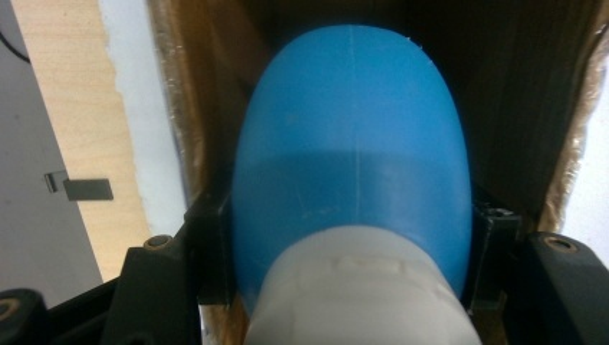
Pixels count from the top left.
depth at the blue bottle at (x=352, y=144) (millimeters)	68
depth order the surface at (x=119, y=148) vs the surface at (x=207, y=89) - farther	surface at (x=119, y=148)
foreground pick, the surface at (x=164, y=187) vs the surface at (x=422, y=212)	surface at (x=422, y=212)
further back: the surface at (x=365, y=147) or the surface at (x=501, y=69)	surface at (x=501, y=69)
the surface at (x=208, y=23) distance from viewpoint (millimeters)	94
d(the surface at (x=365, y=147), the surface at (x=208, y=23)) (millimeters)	63
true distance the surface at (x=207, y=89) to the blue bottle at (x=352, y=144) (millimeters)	48
